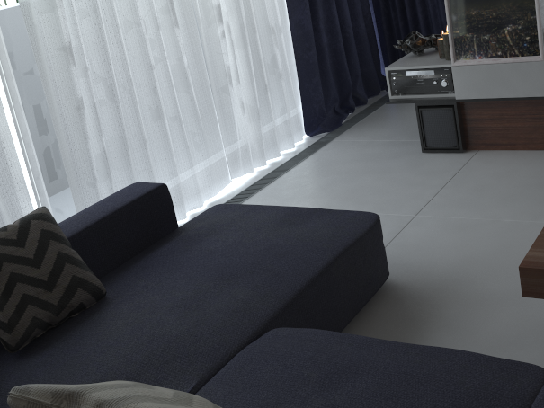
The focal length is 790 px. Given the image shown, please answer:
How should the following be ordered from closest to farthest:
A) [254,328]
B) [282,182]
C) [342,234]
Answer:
1. [254,328]
2. [342,234]
3. [282,182]

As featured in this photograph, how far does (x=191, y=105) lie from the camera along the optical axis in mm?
4270

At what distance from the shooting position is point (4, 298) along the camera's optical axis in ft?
8.23

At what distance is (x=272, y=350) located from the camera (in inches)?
89.6

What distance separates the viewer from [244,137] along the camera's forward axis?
4.70 m

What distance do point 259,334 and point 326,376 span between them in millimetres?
377

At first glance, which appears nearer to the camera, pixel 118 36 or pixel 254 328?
pixel 254 328

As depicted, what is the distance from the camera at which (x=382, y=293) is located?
3095 mm

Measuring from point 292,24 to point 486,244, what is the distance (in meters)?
2.33

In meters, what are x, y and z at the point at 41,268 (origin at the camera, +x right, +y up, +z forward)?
(-0.74, -0.20, 2.62)

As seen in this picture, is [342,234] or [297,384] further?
[342,234]

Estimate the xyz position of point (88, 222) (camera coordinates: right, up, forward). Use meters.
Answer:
(-0.67, -0.06, 2.98)

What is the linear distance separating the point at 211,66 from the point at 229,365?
2.53 meters

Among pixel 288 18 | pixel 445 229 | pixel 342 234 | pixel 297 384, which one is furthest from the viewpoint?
pixel 288 18

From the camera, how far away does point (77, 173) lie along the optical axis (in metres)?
3.70

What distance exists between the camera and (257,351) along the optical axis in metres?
2.29

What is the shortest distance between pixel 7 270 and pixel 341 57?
345 centimetres

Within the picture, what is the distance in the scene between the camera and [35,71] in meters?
3.71

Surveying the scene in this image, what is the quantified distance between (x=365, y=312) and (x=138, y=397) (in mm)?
1618

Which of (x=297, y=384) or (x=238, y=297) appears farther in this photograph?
(x=238, y=297)

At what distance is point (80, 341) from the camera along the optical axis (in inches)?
98.2

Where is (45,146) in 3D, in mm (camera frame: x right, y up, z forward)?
(-1068, 277, 3790)

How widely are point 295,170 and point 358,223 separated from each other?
5.63 ft
